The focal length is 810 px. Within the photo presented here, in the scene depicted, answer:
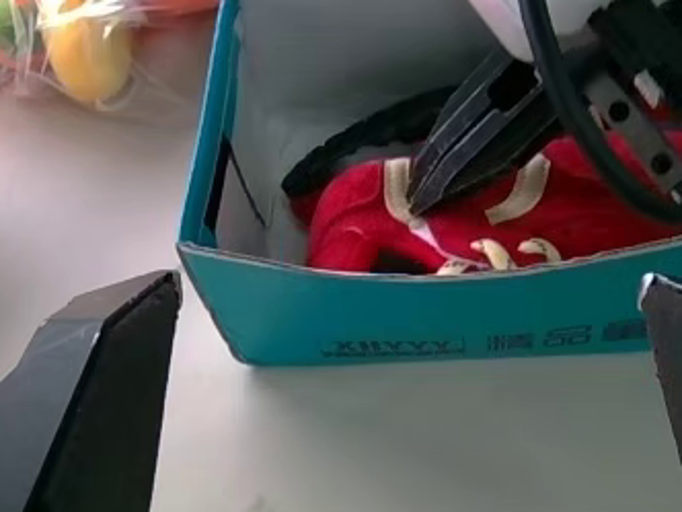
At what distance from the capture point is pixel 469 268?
0.28m

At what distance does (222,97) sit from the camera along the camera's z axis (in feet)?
0.96

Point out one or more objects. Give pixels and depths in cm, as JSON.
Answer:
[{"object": "shoebox", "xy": [553, 315], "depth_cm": 25.9}]

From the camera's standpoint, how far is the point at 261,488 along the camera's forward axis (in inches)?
10.78

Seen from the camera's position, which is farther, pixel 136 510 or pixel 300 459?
pixel 300 459

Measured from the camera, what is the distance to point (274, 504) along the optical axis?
27.0 cm

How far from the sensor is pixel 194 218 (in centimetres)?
26.1

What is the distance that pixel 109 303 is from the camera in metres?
0.09

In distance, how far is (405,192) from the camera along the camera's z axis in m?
0.30

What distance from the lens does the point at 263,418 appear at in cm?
28.8

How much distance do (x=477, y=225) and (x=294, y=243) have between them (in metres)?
0.08

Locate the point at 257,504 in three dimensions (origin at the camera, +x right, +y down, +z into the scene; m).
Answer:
(-0.028, 0.083, 0.271)

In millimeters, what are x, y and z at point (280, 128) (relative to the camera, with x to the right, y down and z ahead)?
(-27, -56, 357)

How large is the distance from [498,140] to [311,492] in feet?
0.43

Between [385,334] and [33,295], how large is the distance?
16.6 cm

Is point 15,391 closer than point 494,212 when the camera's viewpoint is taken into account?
Yes

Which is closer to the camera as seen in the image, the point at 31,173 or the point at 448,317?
the point at 448,317

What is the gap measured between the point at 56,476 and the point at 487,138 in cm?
21.5
